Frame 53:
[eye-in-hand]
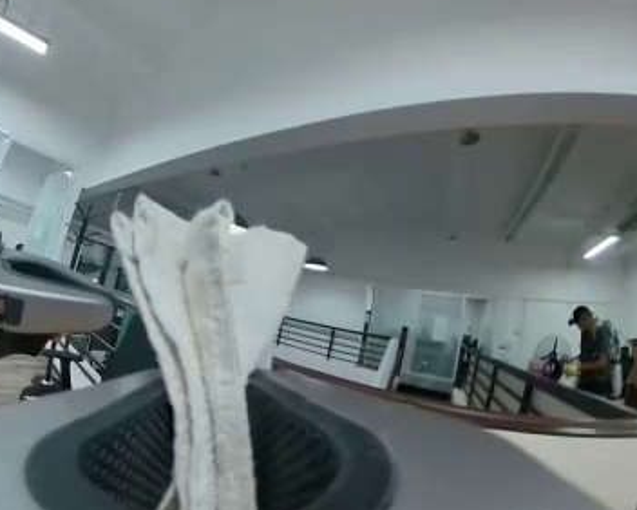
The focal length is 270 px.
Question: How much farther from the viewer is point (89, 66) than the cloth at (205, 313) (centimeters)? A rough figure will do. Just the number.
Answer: 183

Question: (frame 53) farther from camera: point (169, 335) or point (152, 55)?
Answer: point (152, 55)

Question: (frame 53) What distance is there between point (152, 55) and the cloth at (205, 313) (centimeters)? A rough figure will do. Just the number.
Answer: 340

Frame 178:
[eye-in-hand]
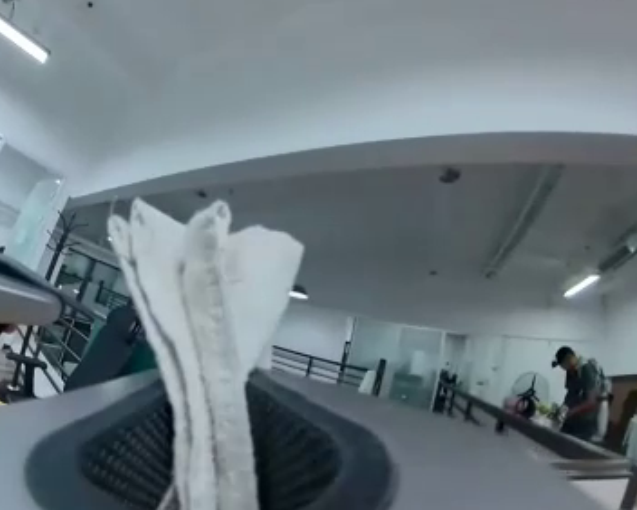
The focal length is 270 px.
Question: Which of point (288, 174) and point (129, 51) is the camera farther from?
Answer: point (129, 51)

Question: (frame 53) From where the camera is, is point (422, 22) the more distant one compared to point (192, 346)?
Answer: Yes

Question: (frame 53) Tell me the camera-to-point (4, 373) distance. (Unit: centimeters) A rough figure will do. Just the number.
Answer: 127

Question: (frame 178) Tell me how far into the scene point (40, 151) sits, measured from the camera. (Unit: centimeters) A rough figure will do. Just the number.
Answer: 184

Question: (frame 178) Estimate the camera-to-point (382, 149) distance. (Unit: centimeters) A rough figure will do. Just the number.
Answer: 125

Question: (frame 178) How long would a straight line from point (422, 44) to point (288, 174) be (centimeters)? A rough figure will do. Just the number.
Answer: 107

